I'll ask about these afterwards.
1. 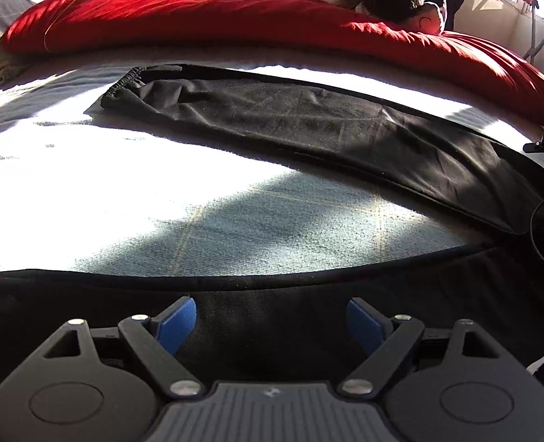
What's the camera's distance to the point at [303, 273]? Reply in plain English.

The estimated depth of the point at [303, 273] from the camera is 213 mm.

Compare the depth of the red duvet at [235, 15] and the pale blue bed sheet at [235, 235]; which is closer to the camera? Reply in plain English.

The red duvet at [235, 15] and the pale blue bed sheet at [235, 235] differ in depth, and the closer of them is the pale blue bed sheet.

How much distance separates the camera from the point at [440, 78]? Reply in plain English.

The estimated depth of the point at [440, 78] from the camera is 568 mm.

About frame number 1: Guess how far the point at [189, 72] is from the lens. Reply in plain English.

The camera is separated from the point at [189, 72] by 431 mm.

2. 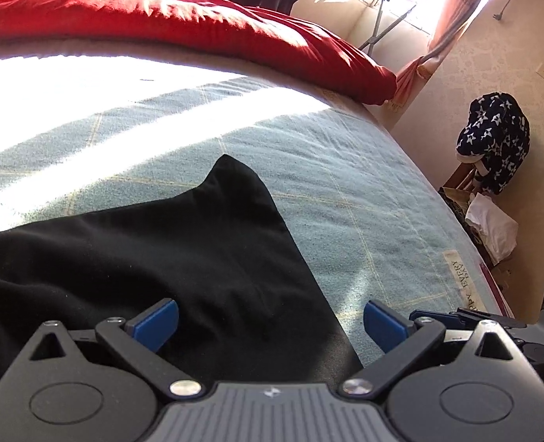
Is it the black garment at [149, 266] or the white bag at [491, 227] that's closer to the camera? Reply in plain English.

Between the black garment at [149, 266] and the white bag at [491, 227], the one more in the foreground is the black garment.

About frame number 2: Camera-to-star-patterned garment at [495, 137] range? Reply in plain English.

Along the camera's viewing axis, the star-patterned garment at [495, 137] is 913 mm out.

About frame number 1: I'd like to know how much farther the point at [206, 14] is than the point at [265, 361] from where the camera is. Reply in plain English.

From the camera, the point at [206, 14] is more distant than the point at [265, 361] by 339 mm.

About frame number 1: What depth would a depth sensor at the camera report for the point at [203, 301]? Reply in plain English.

The depth at the point at [203, 301] is 192 mm.

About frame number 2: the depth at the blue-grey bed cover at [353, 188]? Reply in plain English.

The estimated depth of the blue-grey bed cover at [353, 188] from the camera is 430 mm.

